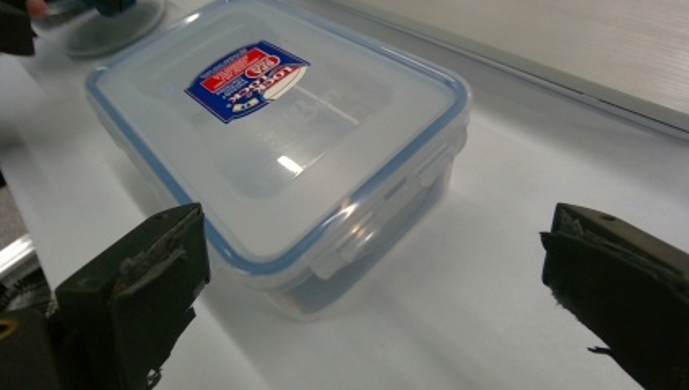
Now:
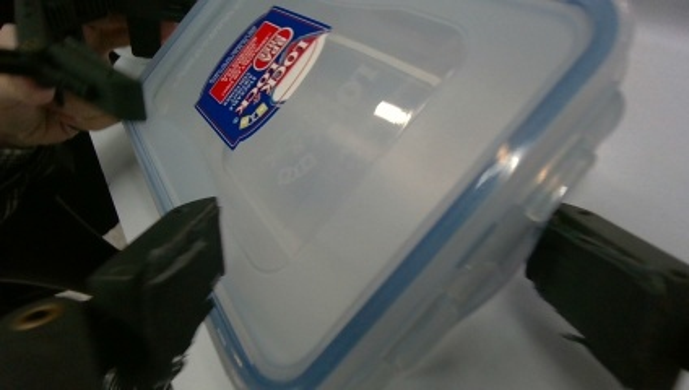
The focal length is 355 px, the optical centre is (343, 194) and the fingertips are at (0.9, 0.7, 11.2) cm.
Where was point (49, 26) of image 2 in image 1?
out of view
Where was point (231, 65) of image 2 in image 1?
[223, 70]
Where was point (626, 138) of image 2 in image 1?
[469, 169]
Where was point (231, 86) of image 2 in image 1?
[223, 83]
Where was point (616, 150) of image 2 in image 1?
[464, 174]
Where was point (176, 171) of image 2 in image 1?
[156, 137]
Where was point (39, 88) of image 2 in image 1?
out of view
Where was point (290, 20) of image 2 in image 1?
[276, 52]
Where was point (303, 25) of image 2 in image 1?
[287, 57]
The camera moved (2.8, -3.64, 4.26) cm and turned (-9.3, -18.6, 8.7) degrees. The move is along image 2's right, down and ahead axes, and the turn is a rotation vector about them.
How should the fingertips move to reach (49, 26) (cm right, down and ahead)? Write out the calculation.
Same point in image 1: out of view, so can't triangulate
Depth by eye ≈ 17.9 cm
Right of the camera ≈ -15.0 cm
Down from the camera ≈ -8.6 cm
From the fingertips = (right, down, depth) − fingertips = (-15.0, -8.6, 17.9) − (0.9, 0.7, 11.2) = (-15.9, -9.3, 6.7) cm
Would closing now pinch that exact spot? no
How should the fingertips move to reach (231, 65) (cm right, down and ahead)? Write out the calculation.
Same point in image 1: (223, 70)
Lens distortion: small
With the camera's turn undone = (223, 70) rotated by (9.3, 18.6, -8.7) degrees = (317, 23)
Shift in x = 317 − 231 = 86 px
Pixels from centre = 317 − 343 = -26 px
Depth = (focal length × move right − pixels from centre × move ahead) ÷ shift = (355 × 2.8 − (-26) × 4.26) ÷ 86 = (994 − (-110.76)) ÷ 86 = 1104.76 ÷ 86 = 12.8 cm
Right of the camera = (x − centre x) × depth ÷ focal length = (231 − 343) × 12.8 ÷ 355 = -4.0 cm
Down from the camera = (y − centre y) × depth ÷ focal length = (65 − 194) × 12.8 ÷ 355 = -4.7 cm
From the fingertips = (right, down, depth) − fingertips = (-4.0, -4.7, 12.8) − (0.9, 0.7, 11.2) = (-4.9, -5.4, 1.6) cm
Would closing now pinch that exact spot? no
